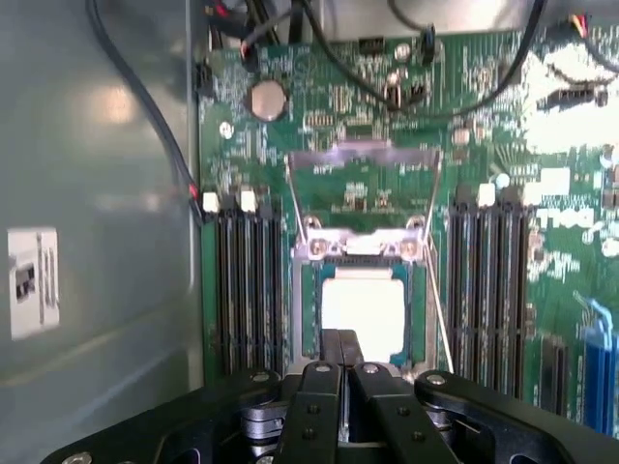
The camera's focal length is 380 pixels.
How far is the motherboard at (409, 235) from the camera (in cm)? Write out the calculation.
True size ≈ 17.2 cm
Edge pixels: (409, 38), (409, 371)
Size in pixels = 371 − 38 = 333 px
Depth = focal length × true size ÷ size in pixels = 380 × 17.2 ÷ 333 = 19.6 cm
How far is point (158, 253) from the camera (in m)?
0.179
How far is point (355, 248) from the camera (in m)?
0.199
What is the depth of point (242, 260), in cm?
21.1
